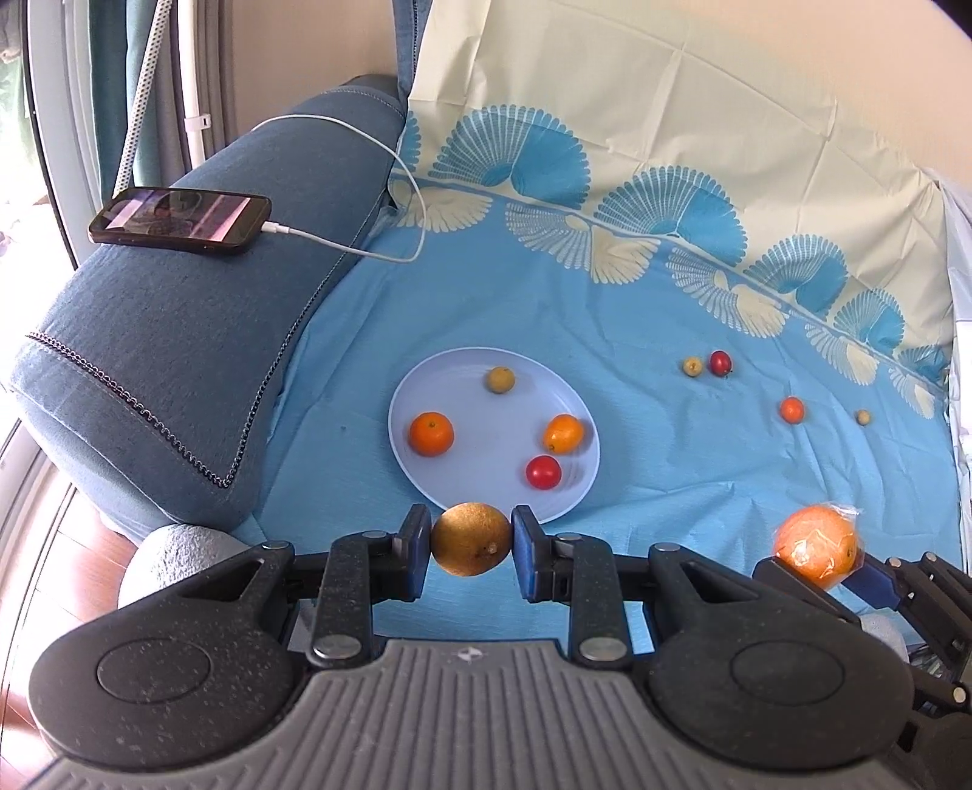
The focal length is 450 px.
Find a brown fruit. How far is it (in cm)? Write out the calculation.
Location: (471, 538)
Endpoints: (471, 502), (471, 576)
Apparent size = 576 - 502 = 74 px
Physical size ~ 2.3 cm
Distance from the camera = focal length * physical size / apparent size = 450 * 2.3 / 74 = 14.0 cm
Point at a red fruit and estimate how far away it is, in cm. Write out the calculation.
Location: (542, 473)
Endpoints: (525, 473), (562, 473)
Apparent size = 562 - 525 = 37 px
Physical size ~ 3.2 cm
Distance from the camera = focal length * physical size / apparent size = 450 * 3.2 / 37 = 38.9 cm
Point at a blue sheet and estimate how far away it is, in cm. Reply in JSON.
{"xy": [669, 474], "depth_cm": 42.8}
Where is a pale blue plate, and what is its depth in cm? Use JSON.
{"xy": [486, 426], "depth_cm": 41.8}
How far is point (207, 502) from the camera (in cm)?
27.1
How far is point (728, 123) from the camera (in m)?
0.536
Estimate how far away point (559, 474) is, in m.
0.384
